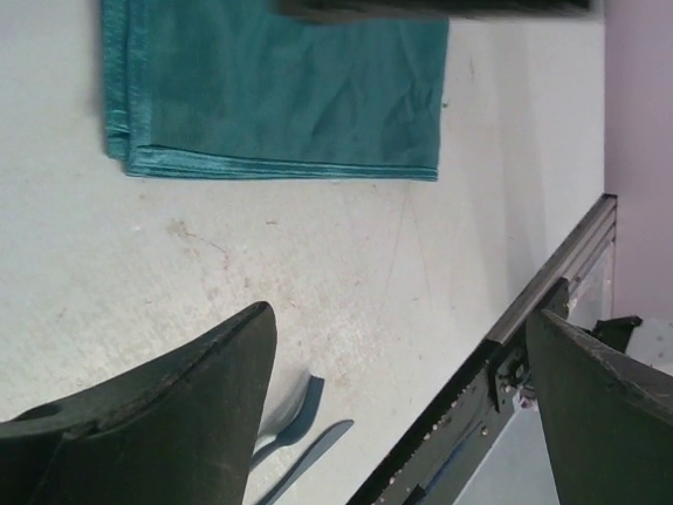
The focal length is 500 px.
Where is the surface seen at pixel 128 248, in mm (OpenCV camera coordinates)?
(-96, -1, 249)

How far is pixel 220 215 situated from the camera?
0.917ft

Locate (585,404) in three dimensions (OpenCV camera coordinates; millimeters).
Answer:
(50, 31, 94)

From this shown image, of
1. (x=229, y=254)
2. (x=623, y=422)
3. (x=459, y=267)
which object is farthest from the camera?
(x=459, y=267)

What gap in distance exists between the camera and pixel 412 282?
412 mm

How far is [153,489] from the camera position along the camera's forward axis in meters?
0.083

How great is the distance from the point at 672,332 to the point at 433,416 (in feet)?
0.806

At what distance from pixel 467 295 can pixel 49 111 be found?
1.210 ft

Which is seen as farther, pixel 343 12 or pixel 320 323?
pixel 320 323

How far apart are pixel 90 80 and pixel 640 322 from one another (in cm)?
51.6

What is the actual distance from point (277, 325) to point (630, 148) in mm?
639

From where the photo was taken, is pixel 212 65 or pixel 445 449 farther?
pixel 445 449

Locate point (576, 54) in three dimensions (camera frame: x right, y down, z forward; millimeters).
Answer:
(282, -232, 559)

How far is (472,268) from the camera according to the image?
47.6cm

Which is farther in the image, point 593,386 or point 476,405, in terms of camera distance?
point 476,405

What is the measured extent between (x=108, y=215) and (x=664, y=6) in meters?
0.684

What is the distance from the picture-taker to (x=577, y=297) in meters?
0.692

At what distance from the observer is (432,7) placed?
13.2 centimetres

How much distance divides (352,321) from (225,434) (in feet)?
0.850

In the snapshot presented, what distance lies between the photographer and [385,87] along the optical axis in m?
0.344

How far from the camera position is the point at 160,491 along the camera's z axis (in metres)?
0.085

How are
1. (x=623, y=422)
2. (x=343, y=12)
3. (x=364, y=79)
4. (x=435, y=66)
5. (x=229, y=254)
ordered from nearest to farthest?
(x=623, y=422) → (x=343, y=12) → (x=229, y=254) → (x=364, y=79) → (x=435, y=66)

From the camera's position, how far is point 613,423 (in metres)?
0.081
